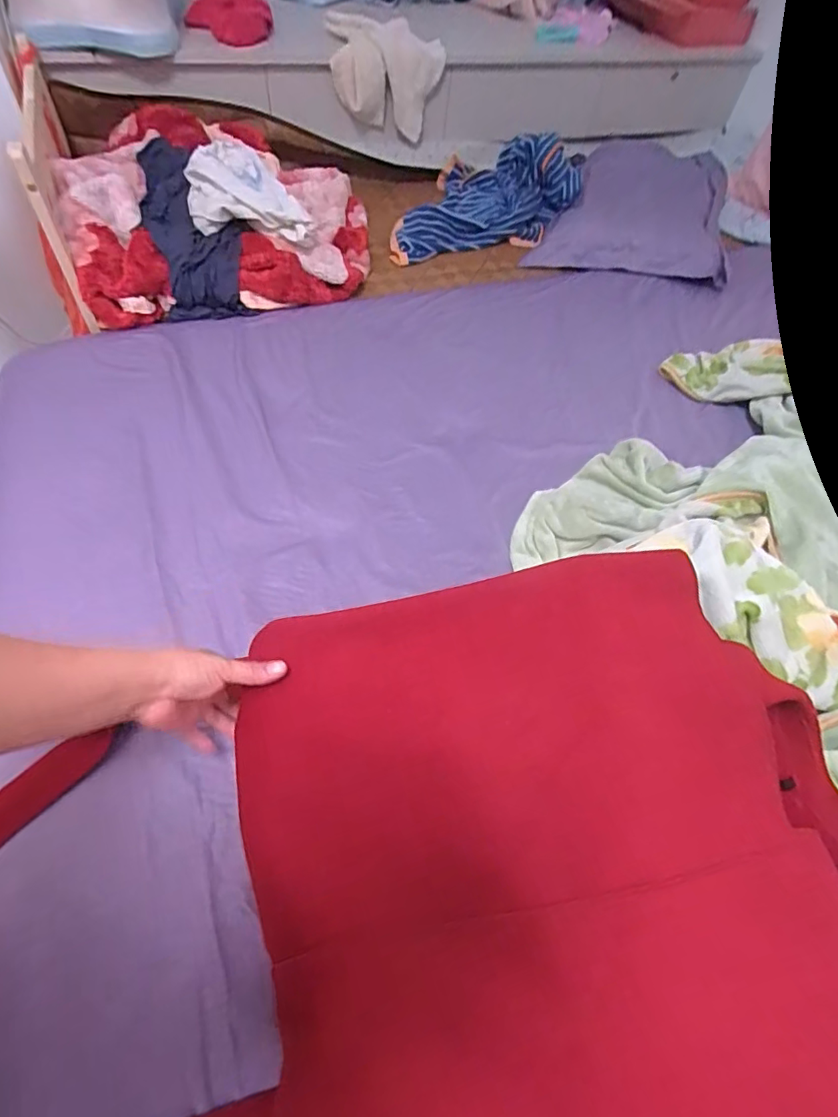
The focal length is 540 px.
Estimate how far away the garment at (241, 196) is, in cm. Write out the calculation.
Edge pixels: (190, 216), (310, 216)
Actual size ≈ 20.6 cm
Apparent size = 310 - 190 = 120 px
Distance = focal length × actual size / apparent size = 540 × 20.6 / 120 = 92.7 cm
